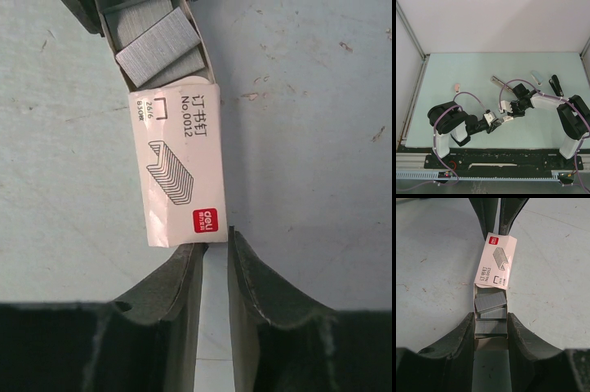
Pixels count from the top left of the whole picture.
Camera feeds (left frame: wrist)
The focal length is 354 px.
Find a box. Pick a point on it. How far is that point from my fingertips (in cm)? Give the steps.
Where the fingertips would meet: at (214, 236), depth ≈ 14.9 cm
Box: at (183, 167), depth ≈ 11.8 cm
Forward = object depth - fingertip depth = 11.8 - 14.9 = -3.1 cm
Right of the fingertips ≈ -1.0 cm
Down from the fingertips ≈ -2.6 cm
Total distance = √(forward² + right² + down²) = √((-3.1)² + (-1.0)² + (-2.6)²) = 4.2 cm
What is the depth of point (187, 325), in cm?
7.4
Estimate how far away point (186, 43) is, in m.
0.11
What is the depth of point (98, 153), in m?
0.14
